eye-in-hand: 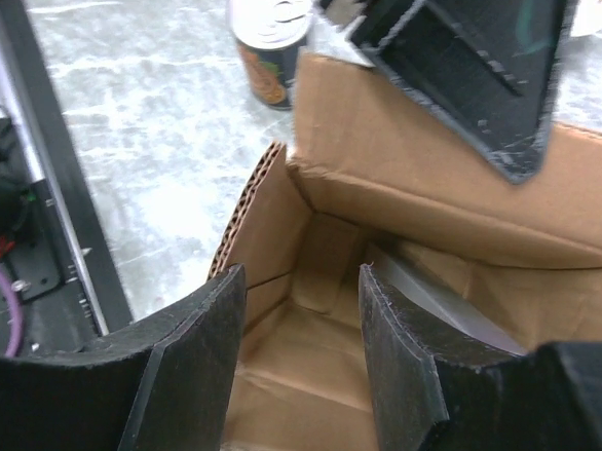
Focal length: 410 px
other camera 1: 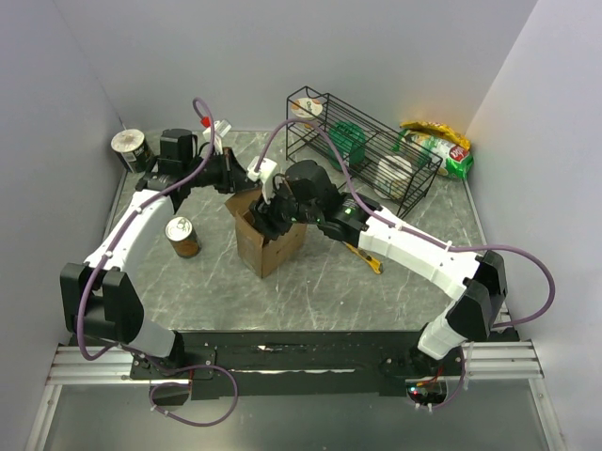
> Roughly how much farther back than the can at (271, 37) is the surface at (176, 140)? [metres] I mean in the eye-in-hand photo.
0.105 m.
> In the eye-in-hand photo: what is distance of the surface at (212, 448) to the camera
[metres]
0.105 m.
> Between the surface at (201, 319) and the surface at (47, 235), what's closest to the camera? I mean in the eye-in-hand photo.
The surface at (201, 319).
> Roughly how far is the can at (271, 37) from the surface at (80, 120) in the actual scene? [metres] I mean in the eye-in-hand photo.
0.252 m.
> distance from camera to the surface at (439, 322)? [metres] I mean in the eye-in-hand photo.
0.092 m.
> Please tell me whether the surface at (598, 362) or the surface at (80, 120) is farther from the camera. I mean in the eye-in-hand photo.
The surface at (80, 120).
